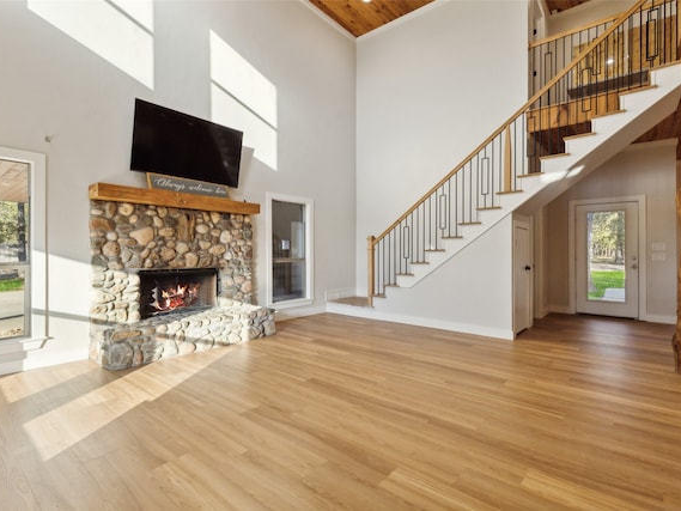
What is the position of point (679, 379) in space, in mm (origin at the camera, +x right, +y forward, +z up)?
(3012, 3111, -1106)

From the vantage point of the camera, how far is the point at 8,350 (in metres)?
3.47

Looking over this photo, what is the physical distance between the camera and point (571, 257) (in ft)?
21.7

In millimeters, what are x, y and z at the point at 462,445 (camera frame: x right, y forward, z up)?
(733, 2123, -1141)

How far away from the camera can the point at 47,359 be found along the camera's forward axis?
3.71 meters

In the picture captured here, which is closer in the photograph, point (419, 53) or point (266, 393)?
point (266, 393)

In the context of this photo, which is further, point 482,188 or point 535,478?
point 482,188

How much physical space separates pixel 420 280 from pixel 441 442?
11.3ft

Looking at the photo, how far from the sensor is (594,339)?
463 cm

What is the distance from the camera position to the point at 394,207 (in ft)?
23.0

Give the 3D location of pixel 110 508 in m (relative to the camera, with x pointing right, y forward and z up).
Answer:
(-1.05, 1.65, -1.15)

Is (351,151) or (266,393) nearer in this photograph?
(266,393)

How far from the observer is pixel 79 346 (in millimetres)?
3910

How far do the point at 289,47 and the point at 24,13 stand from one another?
366 centimetres

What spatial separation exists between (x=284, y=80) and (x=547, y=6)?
4.98 meters

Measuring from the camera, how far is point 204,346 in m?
4.27

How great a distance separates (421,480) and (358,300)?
5025 millimetres

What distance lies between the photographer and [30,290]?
3.60 metres

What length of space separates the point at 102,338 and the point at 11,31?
311 centimetres

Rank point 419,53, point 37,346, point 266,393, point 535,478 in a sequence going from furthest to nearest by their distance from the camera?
1. point 419,53
2. point 37,346
3. point 266,393
4. point 535,478

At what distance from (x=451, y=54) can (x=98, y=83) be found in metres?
5.40

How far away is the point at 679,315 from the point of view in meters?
3.27

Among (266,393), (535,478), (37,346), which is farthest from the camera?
(37,346)
